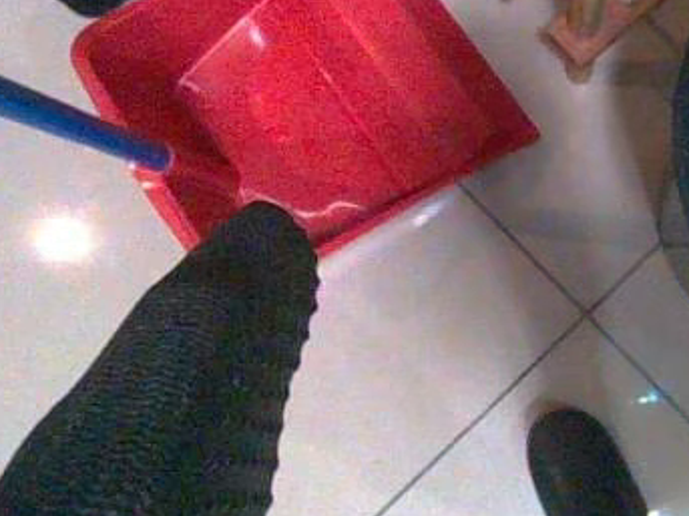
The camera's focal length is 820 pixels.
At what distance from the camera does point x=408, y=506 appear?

0.637 m

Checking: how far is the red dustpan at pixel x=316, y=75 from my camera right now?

0.667 m

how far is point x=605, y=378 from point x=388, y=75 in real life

0.291 m

